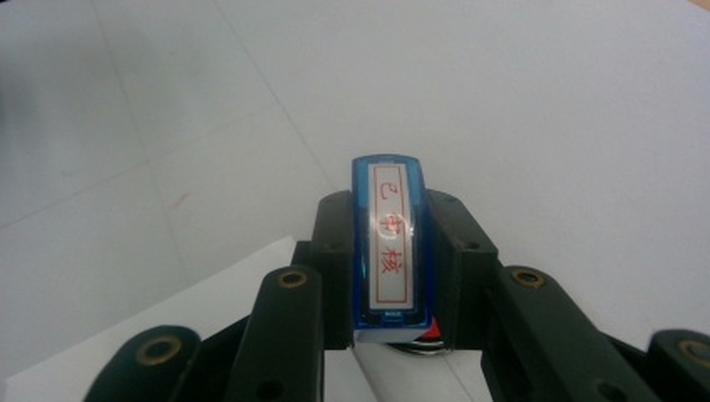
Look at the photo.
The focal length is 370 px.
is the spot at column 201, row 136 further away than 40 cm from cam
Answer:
No.
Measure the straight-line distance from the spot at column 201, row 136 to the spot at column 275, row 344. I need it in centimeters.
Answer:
Roughly 21.2 cm.
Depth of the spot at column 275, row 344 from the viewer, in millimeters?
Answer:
Roughly 55 mm.
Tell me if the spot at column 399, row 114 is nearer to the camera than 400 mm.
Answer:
Yes.
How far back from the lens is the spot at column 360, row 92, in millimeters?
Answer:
Roughly 246 mm.
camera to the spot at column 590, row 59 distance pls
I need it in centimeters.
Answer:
Roughly 24.7 cm.
